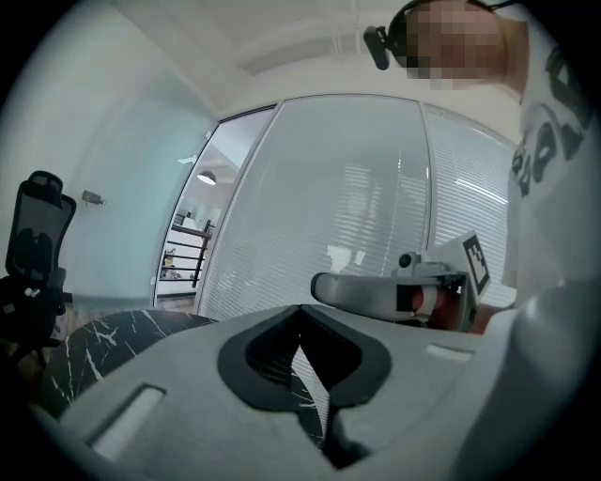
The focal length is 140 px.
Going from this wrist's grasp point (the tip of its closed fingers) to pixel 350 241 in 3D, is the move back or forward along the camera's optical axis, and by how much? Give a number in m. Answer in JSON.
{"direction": "forward", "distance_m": 0.496}

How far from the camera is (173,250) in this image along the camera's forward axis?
1588 millimetres

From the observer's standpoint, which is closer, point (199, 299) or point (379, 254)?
point (379, 254)

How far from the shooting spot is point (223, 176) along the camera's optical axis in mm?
2320

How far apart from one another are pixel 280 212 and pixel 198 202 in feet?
7.27

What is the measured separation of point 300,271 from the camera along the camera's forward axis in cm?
65.1

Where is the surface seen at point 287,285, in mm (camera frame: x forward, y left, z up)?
(659, 52, -234)

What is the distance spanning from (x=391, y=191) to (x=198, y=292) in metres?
1.29

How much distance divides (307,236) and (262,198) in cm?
37.0

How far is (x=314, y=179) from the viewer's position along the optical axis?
0.73 meters

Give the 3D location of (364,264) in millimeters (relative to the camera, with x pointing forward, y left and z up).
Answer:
(567, -282, -120)

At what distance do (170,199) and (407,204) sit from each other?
2029mm

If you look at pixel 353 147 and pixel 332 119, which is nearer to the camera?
pixel 353 147

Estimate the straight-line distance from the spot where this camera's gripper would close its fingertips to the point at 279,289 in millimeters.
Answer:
605

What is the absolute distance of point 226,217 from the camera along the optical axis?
880 mm

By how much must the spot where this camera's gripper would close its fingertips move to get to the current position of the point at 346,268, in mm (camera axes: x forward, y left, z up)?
(479, -197, -85)

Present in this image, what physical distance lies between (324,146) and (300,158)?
16.0 cm

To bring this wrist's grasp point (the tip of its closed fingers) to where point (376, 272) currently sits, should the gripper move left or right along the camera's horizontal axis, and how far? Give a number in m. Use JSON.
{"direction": "right", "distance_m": 0.317}

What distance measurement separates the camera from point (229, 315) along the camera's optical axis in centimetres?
72.6

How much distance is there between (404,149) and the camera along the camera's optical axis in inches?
23.34

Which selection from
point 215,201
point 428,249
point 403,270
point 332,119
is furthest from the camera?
point 215,201

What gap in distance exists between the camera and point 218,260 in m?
0.83

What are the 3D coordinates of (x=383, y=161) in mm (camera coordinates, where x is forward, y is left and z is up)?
(623, -442, 392)

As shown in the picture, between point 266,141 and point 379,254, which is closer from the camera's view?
point 379,254

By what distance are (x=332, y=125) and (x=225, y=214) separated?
0.92m

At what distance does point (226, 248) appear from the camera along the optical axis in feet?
2.73

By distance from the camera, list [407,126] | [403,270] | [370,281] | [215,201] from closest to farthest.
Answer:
[370,281] < [403,270] < [407,126] < [215,201]
